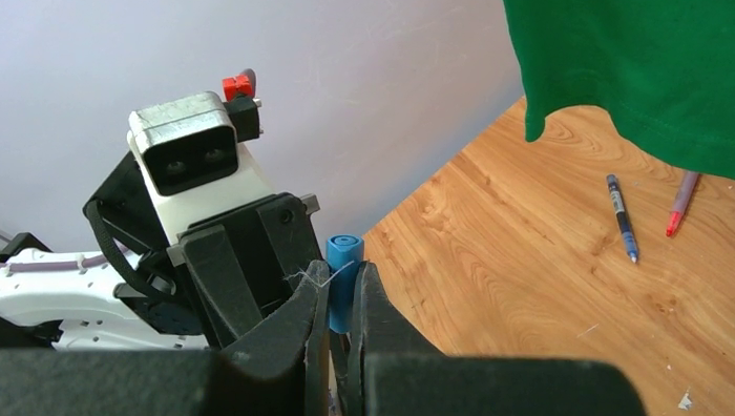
Query: distance camera point (393, 4)
I need it in inches. Reply in plain English.
Result: Around 25.7 in.
Query: distance camera the green shirt at (658, 49)
I need it in inches. Reply in plain English.
Result: Around 8.3 in.
Query: distance camera the red pen at (681, 203)
I need it in inches. Reply in plain English.
Result: Around 16.7 in.
Query: distance camera point (370, 315)
I need it in inches. Reply in plain English.
Result: Around 3.8 in.
Query: distance camera the blue-black pen at (621, 217)
I need it in inches. Reply in plain English.
Result: Around 18.1 in.
